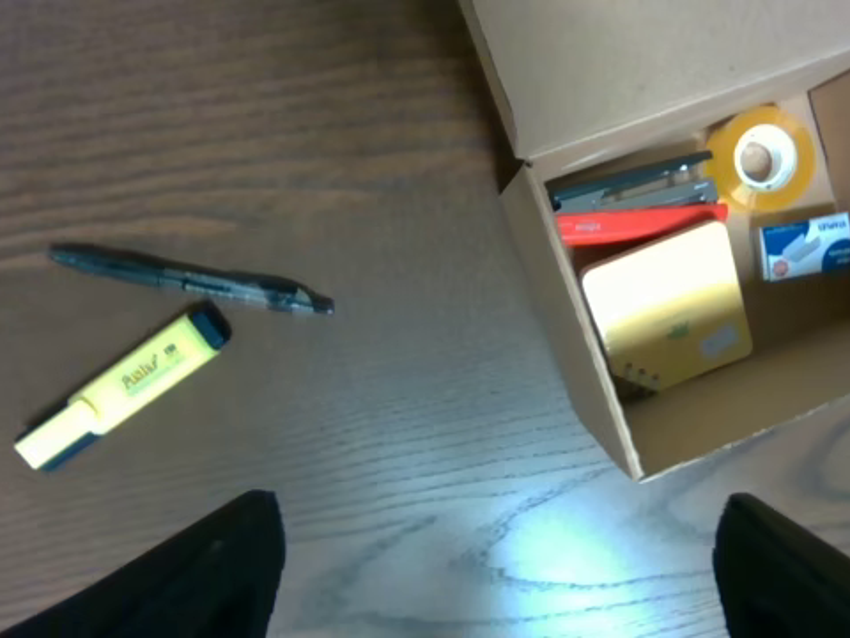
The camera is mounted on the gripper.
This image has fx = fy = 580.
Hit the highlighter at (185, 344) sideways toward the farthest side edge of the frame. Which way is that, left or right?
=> Right.
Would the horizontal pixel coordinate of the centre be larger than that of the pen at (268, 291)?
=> Yes.
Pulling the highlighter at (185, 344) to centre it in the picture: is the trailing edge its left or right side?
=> Left.
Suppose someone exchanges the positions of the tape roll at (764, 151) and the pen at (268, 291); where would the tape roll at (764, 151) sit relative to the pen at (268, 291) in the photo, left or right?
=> Left.
